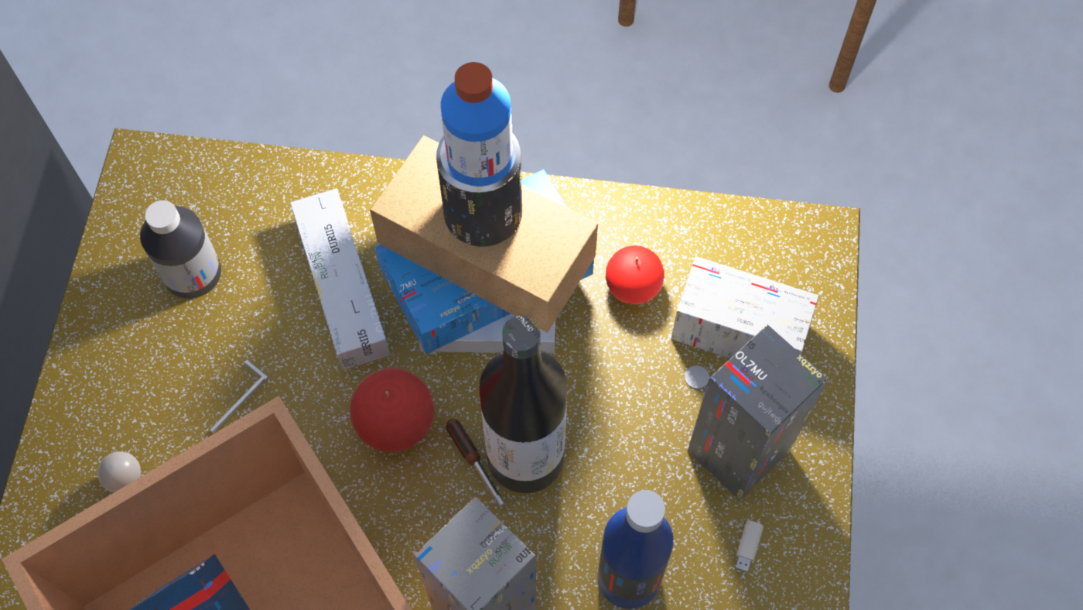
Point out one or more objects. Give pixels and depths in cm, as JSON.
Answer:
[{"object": "bottle", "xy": [635, 551], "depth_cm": 110.4}]

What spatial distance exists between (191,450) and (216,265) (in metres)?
0.296

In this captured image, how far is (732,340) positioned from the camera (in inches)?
51.98

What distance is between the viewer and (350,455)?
1.315m

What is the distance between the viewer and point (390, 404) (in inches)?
49.55

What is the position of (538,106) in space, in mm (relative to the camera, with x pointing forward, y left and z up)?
(2247, 6, 334)

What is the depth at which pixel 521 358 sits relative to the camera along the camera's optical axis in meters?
1.050

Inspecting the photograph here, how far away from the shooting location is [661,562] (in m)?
1.125

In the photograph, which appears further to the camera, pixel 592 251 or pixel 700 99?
pixel 700 99

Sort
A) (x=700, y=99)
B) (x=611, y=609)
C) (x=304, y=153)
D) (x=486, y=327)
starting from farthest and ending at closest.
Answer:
(x=700, y=99) > (x=304, y=153) > (x=486, y=327) > (x=611, y=609)

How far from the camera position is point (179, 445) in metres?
1.320

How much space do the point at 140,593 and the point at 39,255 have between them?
47.1cm

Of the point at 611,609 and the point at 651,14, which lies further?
the point at 651,14

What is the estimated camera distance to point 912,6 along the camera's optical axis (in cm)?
233.3

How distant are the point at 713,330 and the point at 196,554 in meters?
0.543

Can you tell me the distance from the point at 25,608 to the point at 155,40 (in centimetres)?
130.0

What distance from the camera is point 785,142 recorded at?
2216mm

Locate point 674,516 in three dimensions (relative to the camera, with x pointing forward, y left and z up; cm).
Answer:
(128.9, -12.8, -20.5)
